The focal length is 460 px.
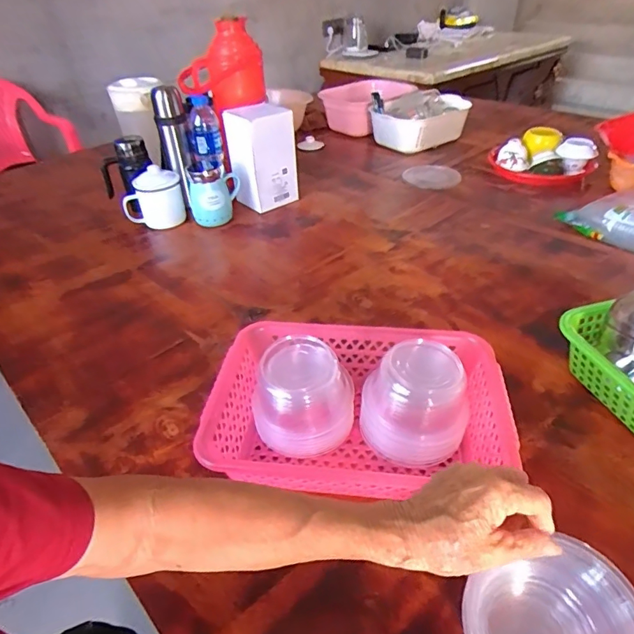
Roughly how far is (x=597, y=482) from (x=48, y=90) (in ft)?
9.213

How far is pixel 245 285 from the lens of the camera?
0.809 metres

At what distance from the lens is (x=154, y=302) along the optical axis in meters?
0.780

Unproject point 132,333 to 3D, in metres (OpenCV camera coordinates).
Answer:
(-0.284, 0.025, 0.711)

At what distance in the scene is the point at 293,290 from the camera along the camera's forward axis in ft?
2.577

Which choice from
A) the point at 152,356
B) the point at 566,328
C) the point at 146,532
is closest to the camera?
the point at 146,532

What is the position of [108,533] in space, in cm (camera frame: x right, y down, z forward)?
(-13.6, 14.2, 30.2)

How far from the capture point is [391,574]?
0.417 m

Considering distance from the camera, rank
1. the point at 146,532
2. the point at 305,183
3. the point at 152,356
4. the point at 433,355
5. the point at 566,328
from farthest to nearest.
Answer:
the point at 305,183, the point at 152,356, the point at 566,328, the point at 433,355, the point at 146,532

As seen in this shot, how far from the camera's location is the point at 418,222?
968mm

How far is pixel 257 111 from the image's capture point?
97.1 centimetres

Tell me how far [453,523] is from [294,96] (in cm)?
149.7

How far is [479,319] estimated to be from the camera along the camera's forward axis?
2.298ft

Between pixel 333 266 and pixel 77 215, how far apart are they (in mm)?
669

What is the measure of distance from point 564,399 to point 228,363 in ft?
1.358

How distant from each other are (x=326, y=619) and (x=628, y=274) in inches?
28.65

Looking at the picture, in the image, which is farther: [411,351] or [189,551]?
[411,351]

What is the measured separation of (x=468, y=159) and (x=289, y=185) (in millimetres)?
579

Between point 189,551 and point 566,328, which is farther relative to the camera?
point 566,328

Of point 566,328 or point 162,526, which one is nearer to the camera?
point 162,526

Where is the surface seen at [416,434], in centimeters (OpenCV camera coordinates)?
(10.3, 12.2, 48.2)

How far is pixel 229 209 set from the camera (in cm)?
99.5

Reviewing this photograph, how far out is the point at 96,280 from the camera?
0.831 metres
